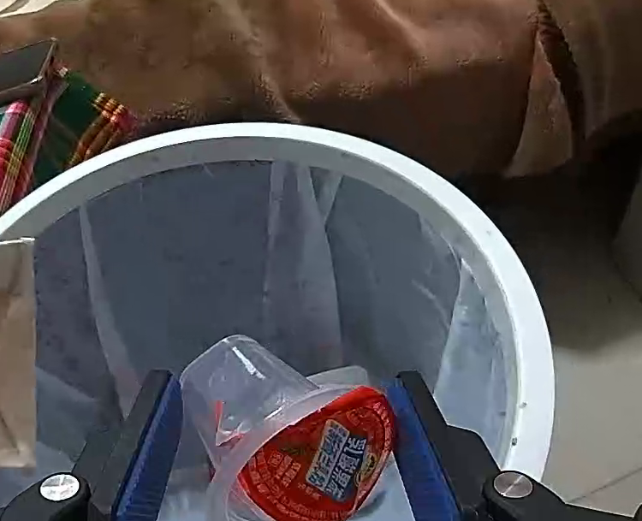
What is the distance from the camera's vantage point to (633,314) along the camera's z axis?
29.83 inches

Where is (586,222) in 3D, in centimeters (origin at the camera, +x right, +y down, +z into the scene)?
(49.8, -6.9, 89.8)

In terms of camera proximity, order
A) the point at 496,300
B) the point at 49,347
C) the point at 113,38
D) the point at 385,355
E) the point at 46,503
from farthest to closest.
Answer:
the point at 113,38
the point at 385,355
the point at 49,347
the point at 496,300
the point at 46,503

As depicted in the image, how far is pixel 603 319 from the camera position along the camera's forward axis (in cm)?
75.7

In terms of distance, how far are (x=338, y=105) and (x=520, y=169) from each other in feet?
0.80

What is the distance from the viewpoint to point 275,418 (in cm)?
9.4

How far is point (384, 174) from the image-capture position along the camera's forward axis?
223mm

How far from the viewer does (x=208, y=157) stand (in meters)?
0.25

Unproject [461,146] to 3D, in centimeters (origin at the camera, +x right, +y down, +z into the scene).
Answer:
(16.7, -13.3, 59.9)

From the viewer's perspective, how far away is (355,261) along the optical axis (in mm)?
263

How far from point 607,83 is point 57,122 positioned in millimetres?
590

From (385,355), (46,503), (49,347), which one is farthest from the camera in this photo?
(385,355)

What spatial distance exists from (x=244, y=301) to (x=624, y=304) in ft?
2.38

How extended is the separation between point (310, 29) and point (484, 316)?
1.478 feet

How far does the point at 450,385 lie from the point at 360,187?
9.5cm

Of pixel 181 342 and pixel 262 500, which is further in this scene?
pixel 181 342

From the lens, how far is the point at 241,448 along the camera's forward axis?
0.304ft

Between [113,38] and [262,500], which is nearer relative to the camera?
[262,500]

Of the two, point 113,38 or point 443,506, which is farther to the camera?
point 113,38

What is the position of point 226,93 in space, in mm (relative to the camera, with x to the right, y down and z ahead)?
(-97, -174, 526)

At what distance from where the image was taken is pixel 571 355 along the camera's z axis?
72.2cm

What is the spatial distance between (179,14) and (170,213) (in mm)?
375

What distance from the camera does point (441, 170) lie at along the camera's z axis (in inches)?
24.26
